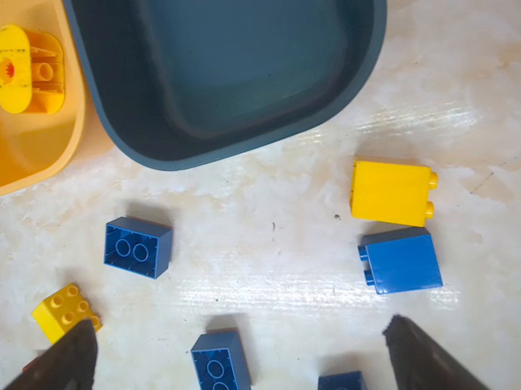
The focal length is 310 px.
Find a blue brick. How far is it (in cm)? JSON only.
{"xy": [397, 252], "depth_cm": 19.4}
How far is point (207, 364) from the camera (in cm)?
23.4
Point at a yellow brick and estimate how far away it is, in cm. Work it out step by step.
Position in the image: (391, 186)
Edge pixels: (388, 222), (397, 162)
Apparent span = √((397 − 388)² + (222 − 162)²) = 61 px
Real span ≈ 3.3 cm
Depth = focal length × real span ÷ apparent span = 310 × 3.3 ÷ 61 = 16.8 cm
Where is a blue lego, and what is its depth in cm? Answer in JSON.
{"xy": [217, 351], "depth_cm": 23.2}
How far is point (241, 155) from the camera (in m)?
0.233
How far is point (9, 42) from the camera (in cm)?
24.1
